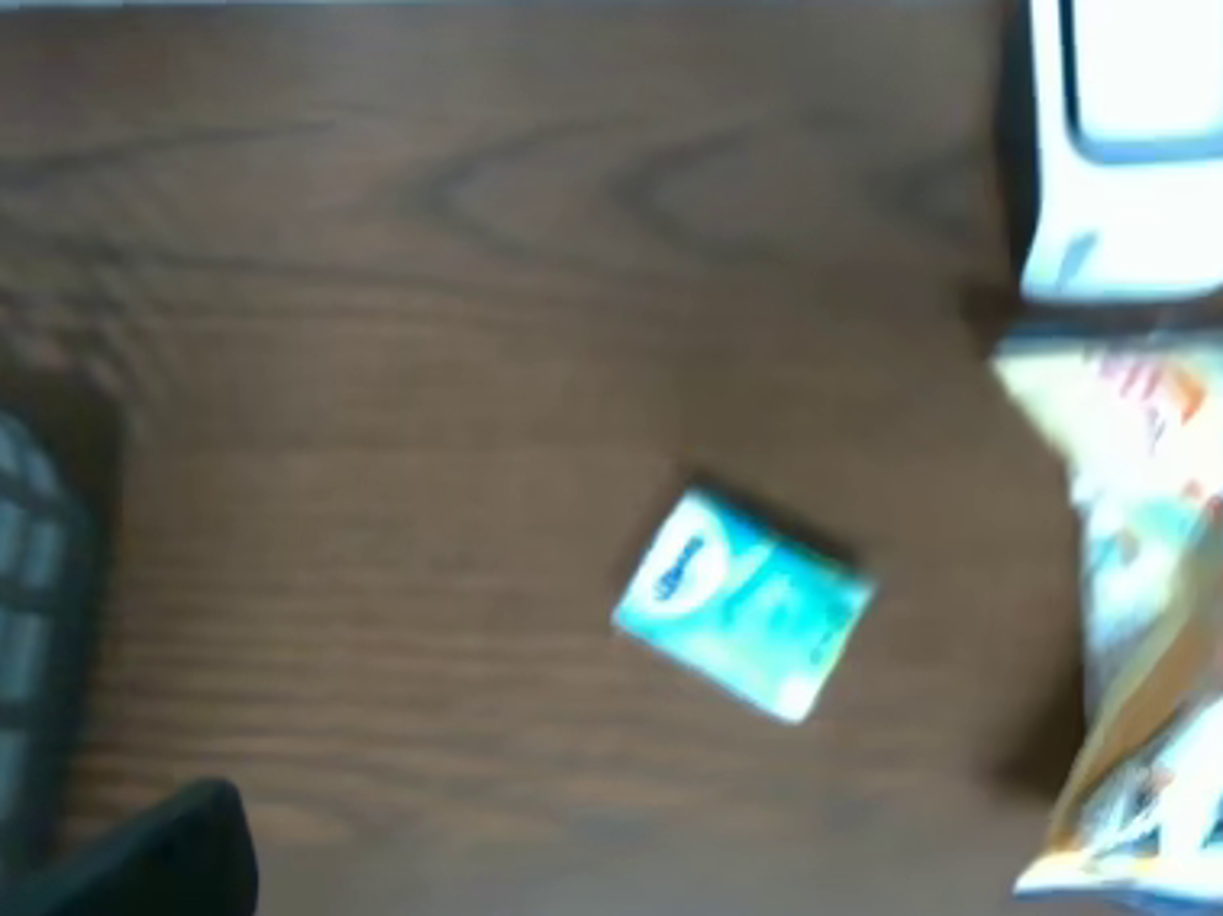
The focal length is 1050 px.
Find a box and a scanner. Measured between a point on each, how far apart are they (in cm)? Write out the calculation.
Box: at (740, 601), depth ~ 35.3 cm
Scanner: at (1153, 101), depth ~ 36.1 cm
Difference in the image plane ~ 22.3 cm
Depth difference = 36.1 - 35.3 = 0.8 cm
Distance = sqrt(difference in the image plane**2 + depth difference**2) = sqrt(22.3**2 + 0.8**2) = 22.3 cm
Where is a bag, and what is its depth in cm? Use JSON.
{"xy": [1192, 617], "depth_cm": 32.8}
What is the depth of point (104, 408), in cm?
40.5
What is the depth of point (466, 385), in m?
0.408
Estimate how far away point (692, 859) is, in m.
0.360
